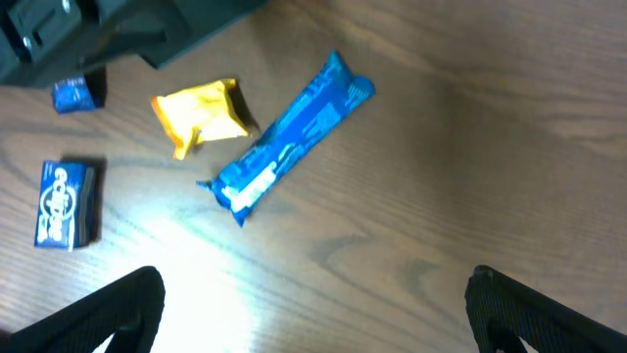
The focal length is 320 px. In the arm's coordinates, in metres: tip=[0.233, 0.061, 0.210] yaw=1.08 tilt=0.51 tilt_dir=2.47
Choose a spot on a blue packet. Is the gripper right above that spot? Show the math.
Blue packet: pixel (338, 91)
Where the gripper would land: (289, 225)
Error right in the picture ≈ 0.041 m
Error up in the picture ≈ 0.121 m
Picture right, in the arm's axes = (cos(yaw), sin(yaw)) = (cos(1.08), sin(1.08)) = (0.471, 0.882)
Picture up, in the arm's axes = (-sin(yaw), cos(yaw)) = (-0.882, 0.471)
Move = error right × picture right + error up × picture up = 0.041 × (0.471, 0.882) + 0.121 × (-0.882, 0.471) = (-0.087, 0.093) m
Target = tip + move = (0.233, 0.061) + (-0.087, 0.093) = (0.146, 0.154) m
Distance to move = √((-0.087)² + 0.093²) = 0.127 m
Lined up (within 0.02 m)? 0.127 ≥ 0.02, so no
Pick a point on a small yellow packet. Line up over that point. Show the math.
Small yellow packet: pixel (199, 119)
Where the gripper would land: (289, 225)
Error right in the picture ≈ -0.083 m
Error up in the picture ≈ 0.098 m
Picture right, in the arm's axes = (cos(yaw), sin(yaw)) = (cos(1.08), sin(1.08)) = (0.471, 0.882)
Picture up, in the arm's axes = (-sin(yaw), cos(yaw)) = (-0.882, 0.471)
Move = error right × picture right + error up × picture up = -0.083 × (0.471, 0.882) + 0.098 × (-0.882, 0.471) = (-0.126, -0.027) m
Target = tip + move = (0.233, 0.061) + (-0.126, -0.027) = (0.107, 0.034) m
Distance to move = √((-0.126)² + (-0.027)²) = 0.129 m
Lined up already (within 0.02 m)? 0.129 ≥ 0.02, so no
